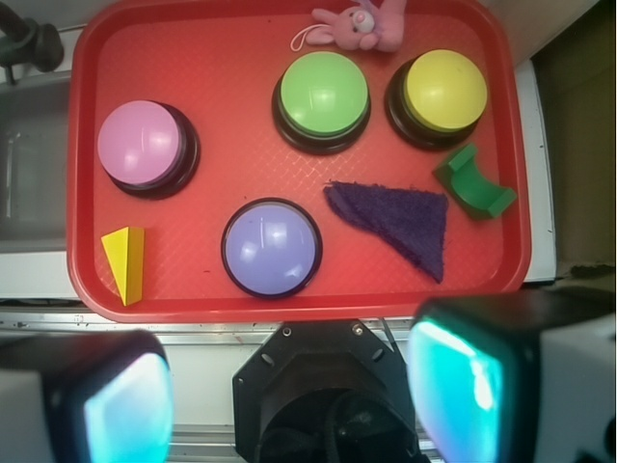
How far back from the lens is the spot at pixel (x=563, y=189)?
Estimated at 29.0 centimeters.
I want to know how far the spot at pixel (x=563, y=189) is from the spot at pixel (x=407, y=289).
Around 18.6 centimeters, point to point.
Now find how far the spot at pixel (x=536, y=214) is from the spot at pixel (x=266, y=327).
~28.4 centimeters
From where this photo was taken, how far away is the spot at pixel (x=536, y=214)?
I'd estimate 30.0 centimeters.
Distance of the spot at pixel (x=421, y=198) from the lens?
28.0 centimeters.
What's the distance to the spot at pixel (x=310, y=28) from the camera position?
About 28.9 centimeters.
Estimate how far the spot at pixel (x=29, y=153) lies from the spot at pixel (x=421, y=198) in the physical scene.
Close to 37.3 centimeters.
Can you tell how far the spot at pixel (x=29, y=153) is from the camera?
The depth is 28.7 centimeters.
